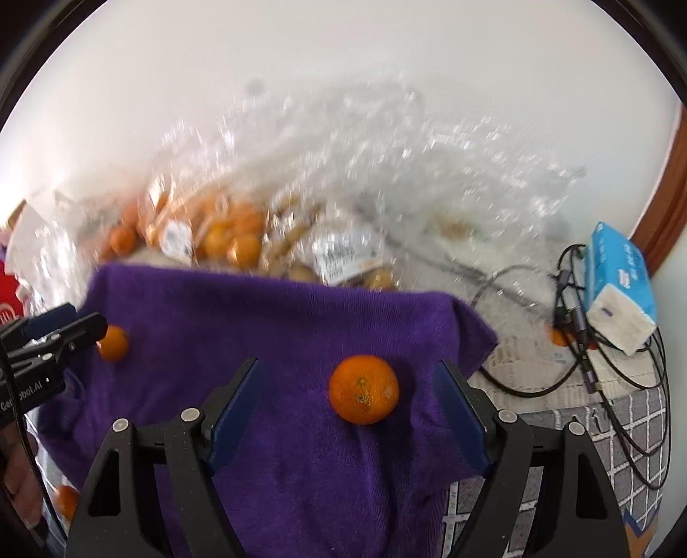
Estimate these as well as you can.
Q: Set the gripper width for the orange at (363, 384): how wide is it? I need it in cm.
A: 4 cm
